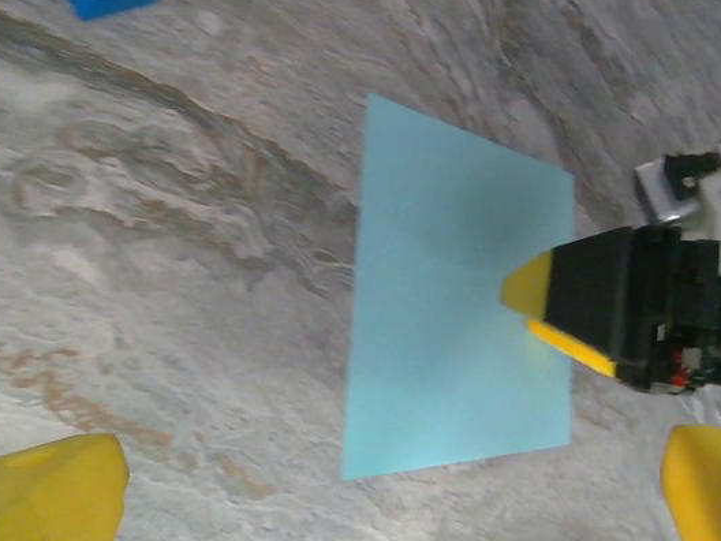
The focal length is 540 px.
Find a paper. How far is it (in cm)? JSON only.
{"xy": [452, 385], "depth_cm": 30.9}
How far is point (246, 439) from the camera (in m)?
0.228
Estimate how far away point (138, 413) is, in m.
0.202
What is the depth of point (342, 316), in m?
0.263
